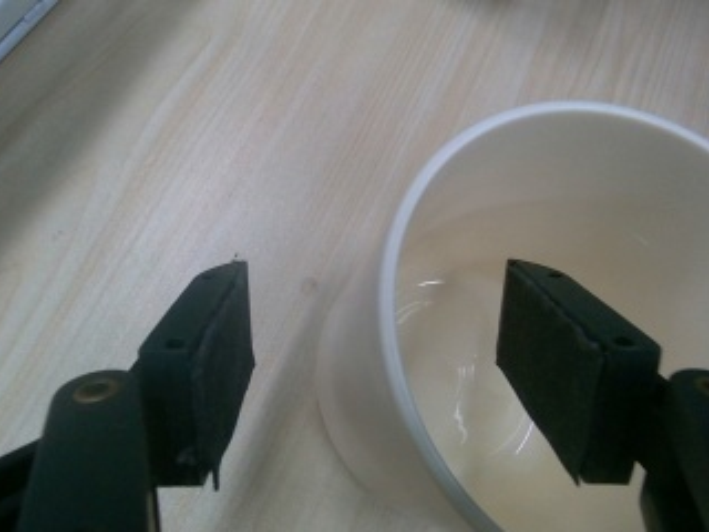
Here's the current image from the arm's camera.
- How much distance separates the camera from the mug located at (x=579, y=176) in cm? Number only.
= 10.9
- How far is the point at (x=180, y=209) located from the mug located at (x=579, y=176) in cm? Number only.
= 12.4
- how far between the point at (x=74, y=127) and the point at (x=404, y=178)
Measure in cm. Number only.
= 12.2
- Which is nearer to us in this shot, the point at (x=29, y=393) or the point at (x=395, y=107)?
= point at (x=29, y=393)
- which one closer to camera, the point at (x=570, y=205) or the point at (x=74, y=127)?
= point at (x=570, y=205)
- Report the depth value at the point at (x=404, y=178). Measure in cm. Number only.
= 18.5
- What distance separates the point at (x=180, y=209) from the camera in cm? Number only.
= 16.5
